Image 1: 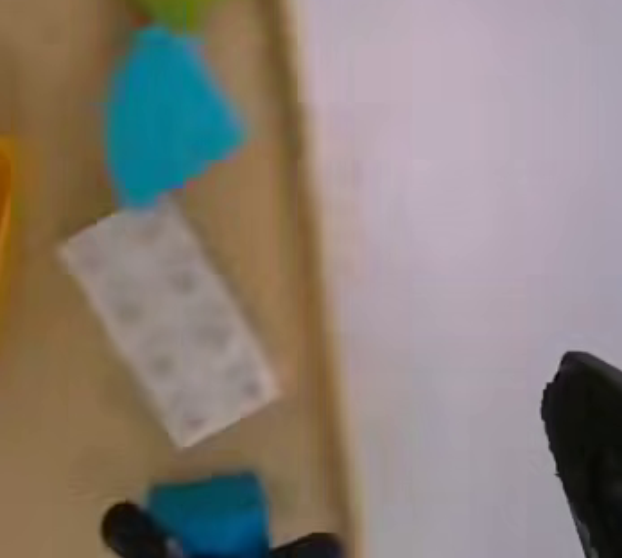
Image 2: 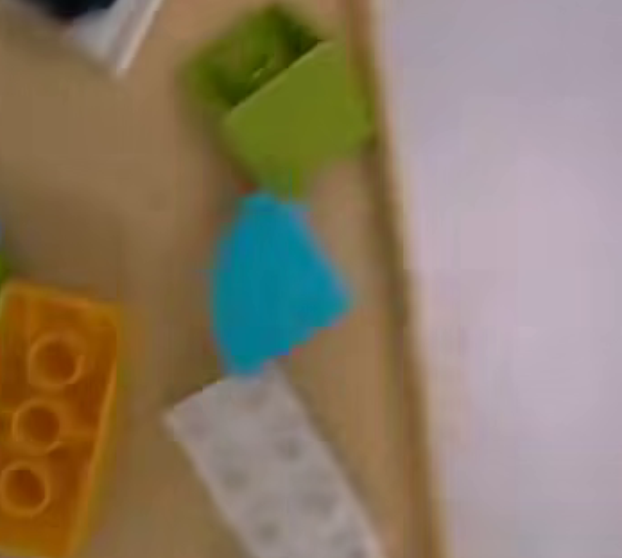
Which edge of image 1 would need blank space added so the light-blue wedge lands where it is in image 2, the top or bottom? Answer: top
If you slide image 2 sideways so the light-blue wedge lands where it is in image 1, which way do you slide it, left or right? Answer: left
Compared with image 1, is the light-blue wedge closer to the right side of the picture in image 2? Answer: yes
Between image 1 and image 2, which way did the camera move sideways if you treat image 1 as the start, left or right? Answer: left
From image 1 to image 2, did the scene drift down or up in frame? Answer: down
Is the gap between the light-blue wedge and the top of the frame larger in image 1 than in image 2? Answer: no
